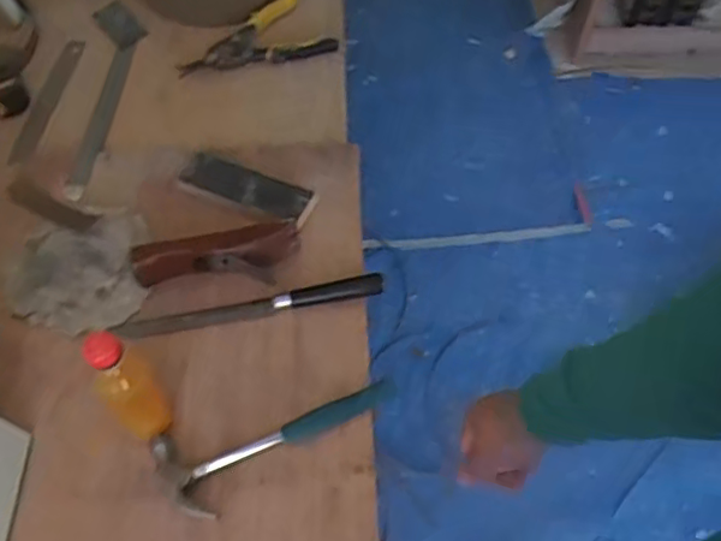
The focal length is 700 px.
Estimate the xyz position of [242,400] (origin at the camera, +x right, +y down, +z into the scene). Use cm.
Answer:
(-13.1, 14.4, 77.4)

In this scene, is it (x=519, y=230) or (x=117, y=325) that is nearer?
(x=117, y=325)

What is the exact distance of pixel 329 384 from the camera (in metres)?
0.774

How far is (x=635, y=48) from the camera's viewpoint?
178.9 centimetres

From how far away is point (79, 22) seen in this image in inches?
43.40

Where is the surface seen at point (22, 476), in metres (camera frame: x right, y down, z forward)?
(-0.338, 0.206, 0.700)

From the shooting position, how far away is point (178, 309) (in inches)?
32.06

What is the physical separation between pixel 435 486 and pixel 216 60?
2.748ft

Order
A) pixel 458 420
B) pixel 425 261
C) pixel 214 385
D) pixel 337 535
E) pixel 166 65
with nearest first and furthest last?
pixel 337 535 → pixel 214 385 → pixel 166 65 → pixel 458 420 → pixel 425 261

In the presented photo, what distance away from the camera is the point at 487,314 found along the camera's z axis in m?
1.491

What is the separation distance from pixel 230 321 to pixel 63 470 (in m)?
0.225

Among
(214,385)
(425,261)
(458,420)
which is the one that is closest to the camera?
(214,385)

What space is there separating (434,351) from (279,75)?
64.5 centimetres

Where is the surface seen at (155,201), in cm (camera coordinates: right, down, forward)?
(-26.3, -8.9, 89.8)

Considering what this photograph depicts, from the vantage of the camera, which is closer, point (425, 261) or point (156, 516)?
point (156, 516)

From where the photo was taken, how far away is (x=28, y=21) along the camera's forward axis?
3.611 ft

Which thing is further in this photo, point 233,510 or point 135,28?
point 135,28

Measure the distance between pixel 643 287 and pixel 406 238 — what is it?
0.521m

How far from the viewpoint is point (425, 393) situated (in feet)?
4.449

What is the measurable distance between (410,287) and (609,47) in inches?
33.99

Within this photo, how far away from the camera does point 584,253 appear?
5.058 ft

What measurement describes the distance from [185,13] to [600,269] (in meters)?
0.982

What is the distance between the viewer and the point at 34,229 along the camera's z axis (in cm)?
88.2
